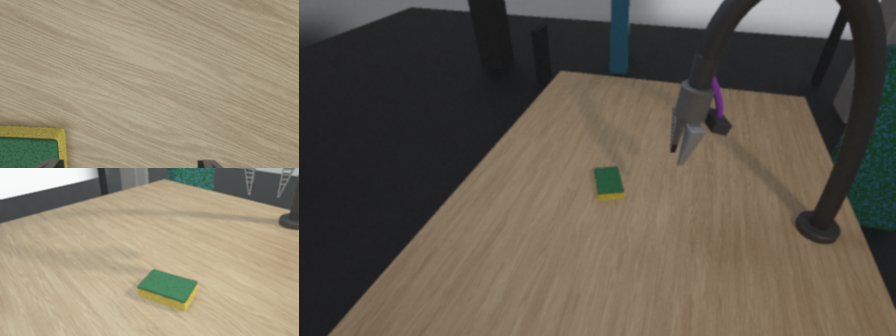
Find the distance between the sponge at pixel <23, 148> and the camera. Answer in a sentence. It's about 0.276 m away.
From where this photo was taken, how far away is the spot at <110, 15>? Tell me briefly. 0.259 m.
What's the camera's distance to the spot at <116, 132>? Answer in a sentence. It's 0.298 m away.
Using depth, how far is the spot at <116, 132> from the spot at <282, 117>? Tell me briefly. Looks like 0.161 m.
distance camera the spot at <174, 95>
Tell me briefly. Looks like 0.281 m.
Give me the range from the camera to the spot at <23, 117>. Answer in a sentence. It's roughly 0.296 m from the lens.
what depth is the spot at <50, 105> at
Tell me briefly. Around 0.290 m.
